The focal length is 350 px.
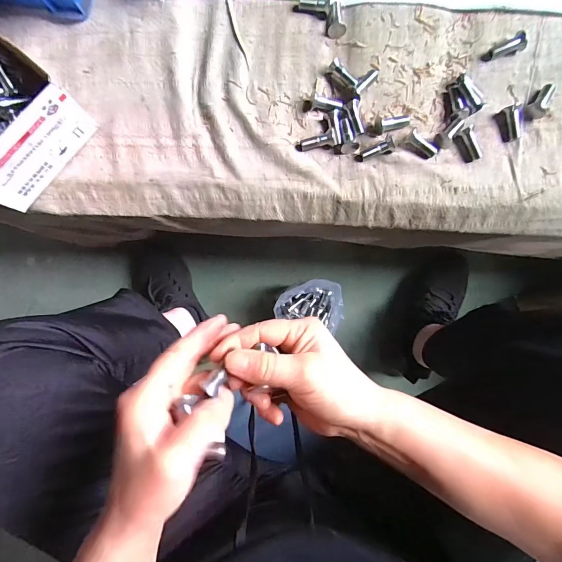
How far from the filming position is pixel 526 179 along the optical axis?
0.379 m

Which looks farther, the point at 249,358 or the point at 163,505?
the point at 249,358

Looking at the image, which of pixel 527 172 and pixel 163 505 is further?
pixel 527 172

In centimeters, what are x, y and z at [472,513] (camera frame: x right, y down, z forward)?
(13.4, 16.3, 24.6)

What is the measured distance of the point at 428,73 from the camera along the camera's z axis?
0.386 meters

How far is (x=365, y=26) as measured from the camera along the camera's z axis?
39.0cm

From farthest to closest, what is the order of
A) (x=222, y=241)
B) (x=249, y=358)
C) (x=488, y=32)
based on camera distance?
(x=222, y=241), (x=488, y=32), (x=249, y=358)

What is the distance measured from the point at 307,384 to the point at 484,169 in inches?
12.46

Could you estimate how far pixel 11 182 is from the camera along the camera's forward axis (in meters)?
0.345

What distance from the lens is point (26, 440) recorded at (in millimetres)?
281

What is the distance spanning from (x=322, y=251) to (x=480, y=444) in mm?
493

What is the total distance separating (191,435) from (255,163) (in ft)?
0.936

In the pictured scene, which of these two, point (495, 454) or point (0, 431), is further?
point (0, 431)

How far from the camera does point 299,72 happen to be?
15.37 inches

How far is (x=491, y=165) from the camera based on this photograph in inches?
14.98

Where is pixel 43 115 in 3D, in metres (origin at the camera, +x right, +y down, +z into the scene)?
(-0.218, -0.152, 0.322)

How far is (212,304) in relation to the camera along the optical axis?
684 millimetres

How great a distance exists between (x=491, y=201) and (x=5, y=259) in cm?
85.3

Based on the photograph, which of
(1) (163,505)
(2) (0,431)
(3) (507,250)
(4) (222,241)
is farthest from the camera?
(4) (222,241)

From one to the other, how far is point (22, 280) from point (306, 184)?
2.127 ft

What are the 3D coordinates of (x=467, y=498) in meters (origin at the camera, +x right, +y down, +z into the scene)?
(0.126, 0.147, 0.237)

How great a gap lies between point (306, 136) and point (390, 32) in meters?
0.150

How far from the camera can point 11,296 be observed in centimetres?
70.1
